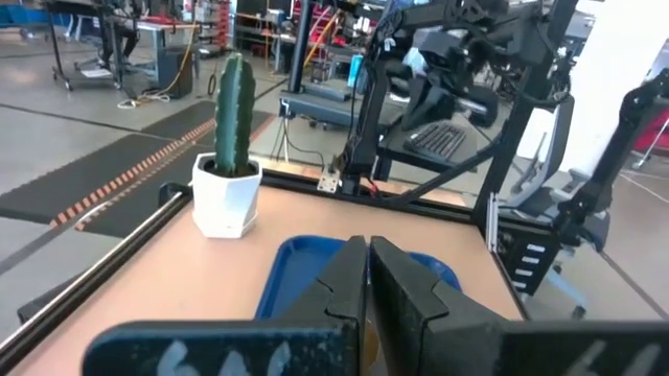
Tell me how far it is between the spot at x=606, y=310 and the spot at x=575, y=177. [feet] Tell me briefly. Around 3.1 feet.
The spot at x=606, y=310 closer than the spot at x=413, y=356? No
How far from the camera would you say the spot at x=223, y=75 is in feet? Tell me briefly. Somewhere near 1.9 feet.
